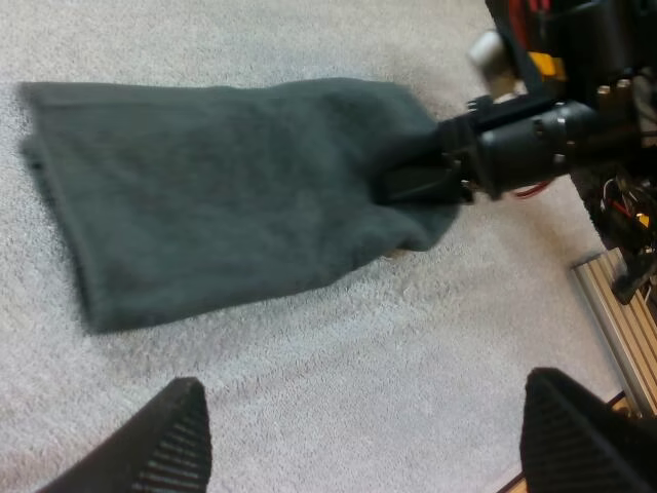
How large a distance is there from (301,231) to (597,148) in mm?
194

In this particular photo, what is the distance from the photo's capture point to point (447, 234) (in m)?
0.51

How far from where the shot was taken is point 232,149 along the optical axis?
41.3cm

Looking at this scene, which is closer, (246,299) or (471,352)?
(246,299)

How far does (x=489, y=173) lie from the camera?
0.41m

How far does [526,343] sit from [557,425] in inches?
17.74

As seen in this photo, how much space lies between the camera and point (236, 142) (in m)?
0.42

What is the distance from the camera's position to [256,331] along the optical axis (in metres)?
0.38

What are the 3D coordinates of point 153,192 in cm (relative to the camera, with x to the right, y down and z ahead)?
(-11.1, -3.9, 37.2)

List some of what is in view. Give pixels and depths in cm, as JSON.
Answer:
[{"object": "metal rail", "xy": [616, 304], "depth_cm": 59.2}]

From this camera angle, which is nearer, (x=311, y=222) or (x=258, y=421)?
(x=258, y=421)

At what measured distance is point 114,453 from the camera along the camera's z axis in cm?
7.6

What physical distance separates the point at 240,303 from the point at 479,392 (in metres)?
0.20

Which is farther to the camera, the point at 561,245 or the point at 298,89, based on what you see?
the point at 561,245

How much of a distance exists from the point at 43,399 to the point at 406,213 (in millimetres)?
267

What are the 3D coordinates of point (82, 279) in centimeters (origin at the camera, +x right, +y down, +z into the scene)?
(-13.6, 1.1, 33.0)

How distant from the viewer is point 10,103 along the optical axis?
0.34 meters

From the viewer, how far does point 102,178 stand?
0.36m
